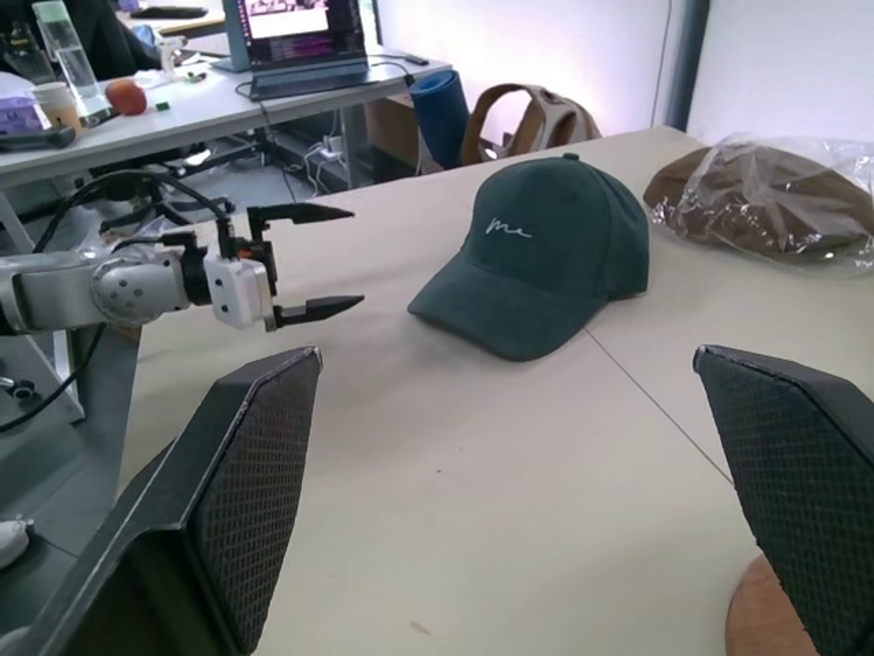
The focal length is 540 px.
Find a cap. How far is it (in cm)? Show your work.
Pixel: (556, 245)
Opposite edges: (473, 221), (607, 303)
Size in pixels = √((607 - 473)² + (303 - 221)²) = 157 px
True size ≈ 15.1 cm
Depth = focal length × true size / size in pixels = 540 × 15.1 / 157 = 51.9 cm
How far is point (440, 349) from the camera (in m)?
0.49
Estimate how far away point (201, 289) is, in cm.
40.7
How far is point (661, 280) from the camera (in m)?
0.56
